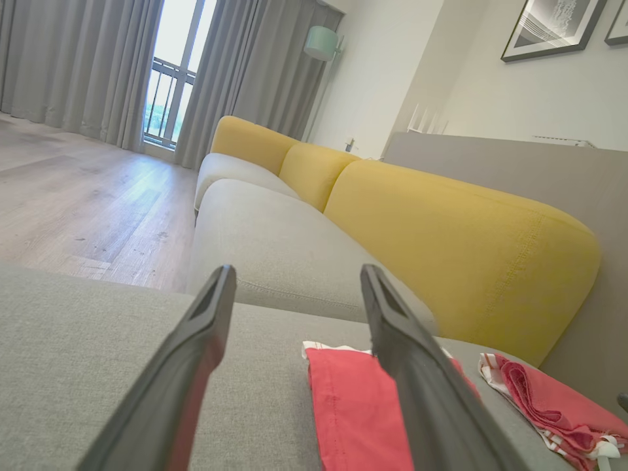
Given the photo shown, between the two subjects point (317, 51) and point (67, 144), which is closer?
point (67, 144)

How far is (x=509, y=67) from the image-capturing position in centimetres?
163.6

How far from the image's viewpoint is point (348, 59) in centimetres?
298.4

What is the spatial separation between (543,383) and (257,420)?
0.40m

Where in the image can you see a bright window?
(171, 72)

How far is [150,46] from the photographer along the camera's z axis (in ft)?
9.97

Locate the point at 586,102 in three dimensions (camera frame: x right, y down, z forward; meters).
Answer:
(1.034, -0.506, 1.250)

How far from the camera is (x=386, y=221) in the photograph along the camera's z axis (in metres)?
1.19

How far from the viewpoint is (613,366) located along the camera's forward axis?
74.6 cm

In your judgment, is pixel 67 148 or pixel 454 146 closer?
pixel 454 146

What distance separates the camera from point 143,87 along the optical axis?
3.11 m

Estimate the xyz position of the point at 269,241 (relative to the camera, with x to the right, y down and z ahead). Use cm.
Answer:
(-10.8, 1.5, 77.2)

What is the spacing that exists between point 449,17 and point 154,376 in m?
2.31

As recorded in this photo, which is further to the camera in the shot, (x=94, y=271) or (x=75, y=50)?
(x=75, y=50)

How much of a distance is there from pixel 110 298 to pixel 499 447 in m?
0.38

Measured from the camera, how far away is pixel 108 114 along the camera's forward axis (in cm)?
306.2

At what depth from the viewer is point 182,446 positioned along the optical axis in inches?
2.26

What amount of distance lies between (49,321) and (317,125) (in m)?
3.29
